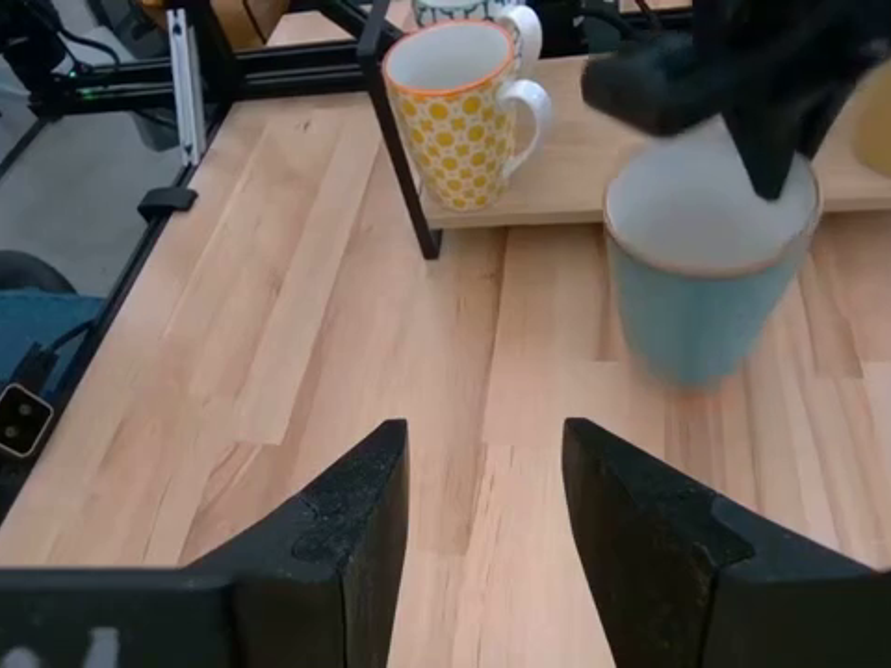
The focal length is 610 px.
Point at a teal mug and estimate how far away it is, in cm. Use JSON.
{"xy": [710, 242], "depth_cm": 28.4}
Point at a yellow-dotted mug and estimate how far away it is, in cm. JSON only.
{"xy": [466, 156], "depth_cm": 40.0}
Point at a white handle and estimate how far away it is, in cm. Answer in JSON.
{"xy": [524, 91], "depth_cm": 36.8}
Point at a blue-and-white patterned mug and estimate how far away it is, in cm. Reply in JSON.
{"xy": [520, 26], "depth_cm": 41.6}
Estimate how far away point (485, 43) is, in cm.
38.8
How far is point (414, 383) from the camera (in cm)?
42.9
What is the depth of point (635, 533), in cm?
7.6
